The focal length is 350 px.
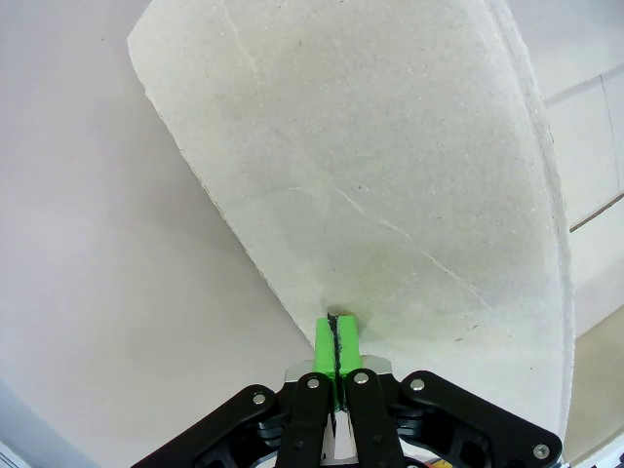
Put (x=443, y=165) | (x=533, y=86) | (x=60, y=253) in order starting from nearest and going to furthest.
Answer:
(x=533, y=86)
(x=443, y=165)
(x=60, y=253)

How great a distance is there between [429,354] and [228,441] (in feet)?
0.33

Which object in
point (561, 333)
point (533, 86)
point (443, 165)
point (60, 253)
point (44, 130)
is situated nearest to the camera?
point (533, 86)

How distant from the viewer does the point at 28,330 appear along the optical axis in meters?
0.22

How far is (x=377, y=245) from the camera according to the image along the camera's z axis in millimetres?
126

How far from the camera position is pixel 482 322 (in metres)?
0.13

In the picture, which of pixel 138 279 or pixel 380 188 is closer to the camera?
pixel 380 188

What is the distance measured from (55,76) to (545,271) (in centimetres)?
25.6

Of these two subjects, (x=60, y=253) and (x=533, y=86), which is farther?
(x=60, y=253)

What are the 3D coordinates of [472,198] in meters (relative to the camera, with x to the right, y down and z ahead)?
(0.049, -0.016, 0.103)

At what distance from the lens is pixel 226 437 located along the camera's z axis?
0.279 ft

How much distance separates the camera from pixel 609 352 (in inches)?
9.16

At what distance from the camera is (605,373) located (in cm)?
22.1

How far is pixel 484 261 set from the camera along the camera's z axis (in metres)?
0.12

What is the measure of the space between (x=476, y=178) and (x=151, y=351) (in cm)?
23.7

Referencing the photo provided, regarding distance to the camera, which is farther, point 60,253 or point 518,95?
point 60,253

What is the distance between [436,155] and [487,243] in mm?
36

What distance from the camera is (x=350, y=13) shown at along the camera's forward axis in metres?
0.08

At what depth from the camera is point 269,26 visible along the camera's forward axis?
92 mm

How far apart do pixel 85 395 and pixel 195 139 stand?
27.4cm

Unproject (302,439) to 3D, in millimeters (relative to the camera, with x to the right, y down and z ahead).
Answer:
(-4, 48, 80)

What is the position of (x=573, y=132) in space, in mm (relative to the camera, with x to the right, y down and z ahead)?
(162, -75, 172)

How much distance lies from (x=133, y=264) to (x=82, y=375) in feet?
0.46
